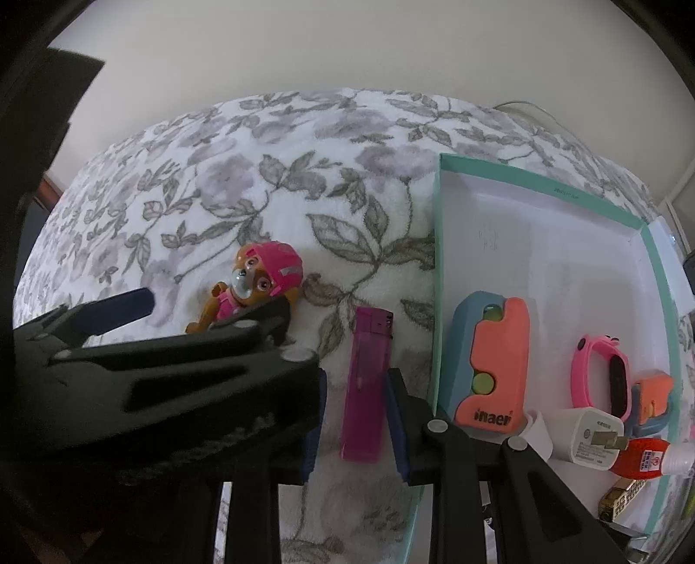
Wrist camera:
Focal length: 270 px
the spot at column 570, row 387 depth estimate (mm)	119
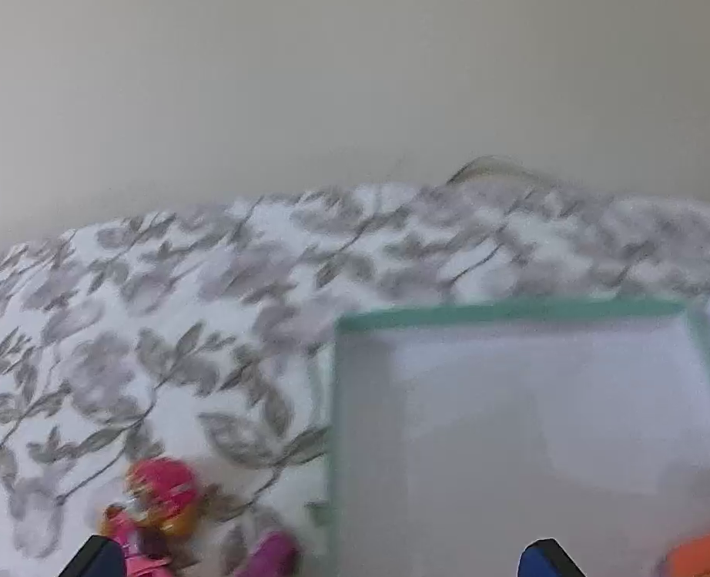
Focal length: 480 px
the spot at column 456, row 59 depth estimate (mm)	365
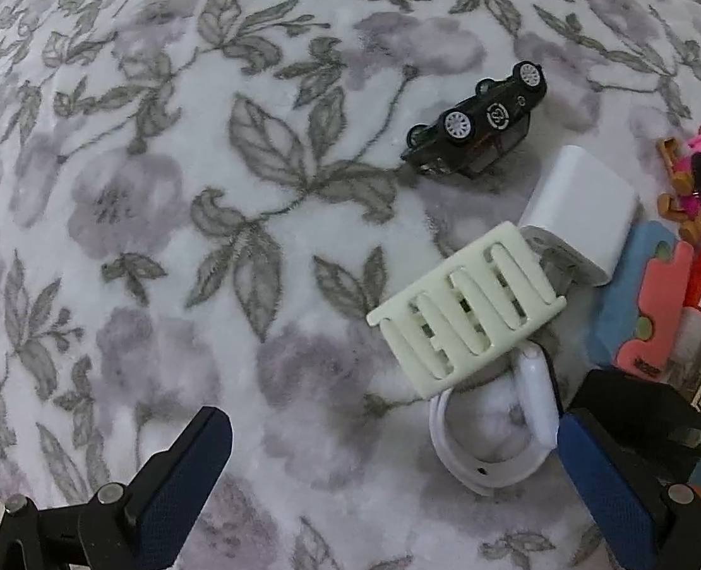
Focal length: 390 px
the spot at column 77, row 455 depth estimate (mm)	145
